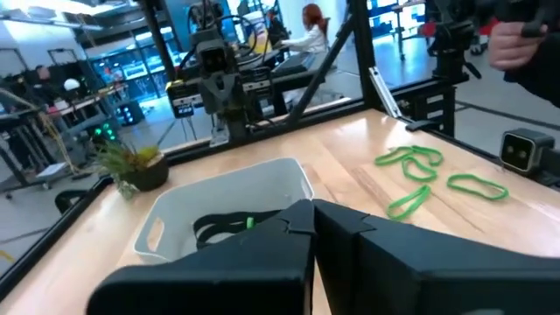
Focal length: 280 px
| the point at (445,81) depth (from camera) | 76 cm. |
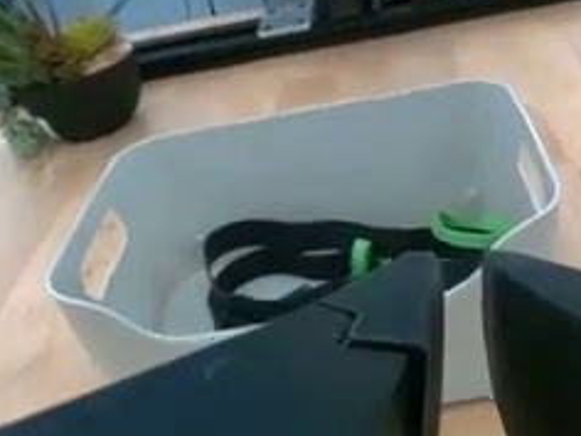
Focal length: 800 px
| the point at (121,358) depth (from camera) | 31 cm. |
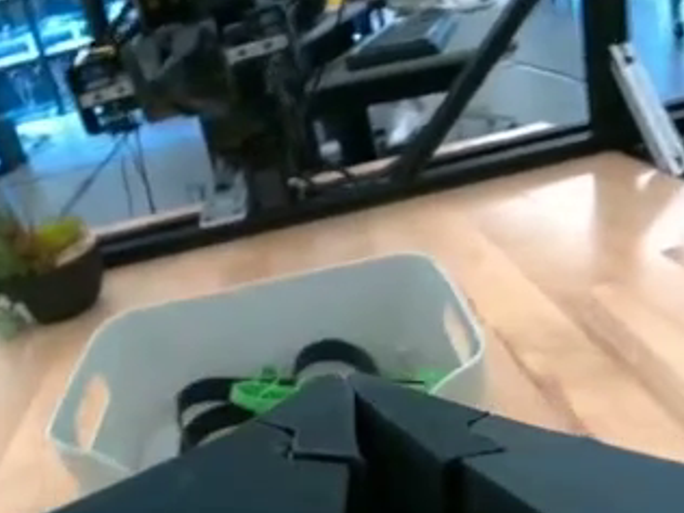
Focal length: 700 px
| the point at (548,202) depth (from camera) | 66 cm. |
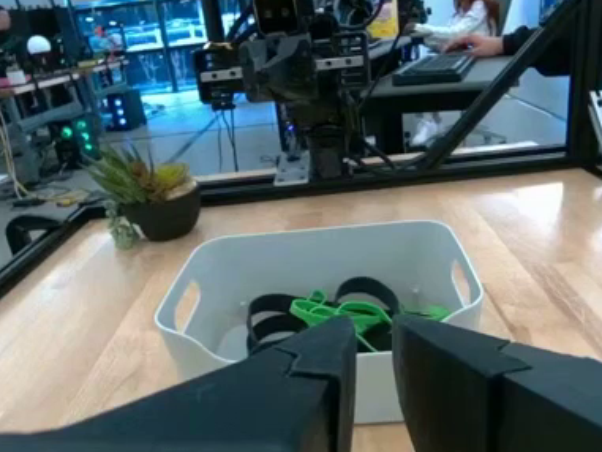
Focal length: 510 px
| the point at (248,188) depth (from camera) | 76 cm. |
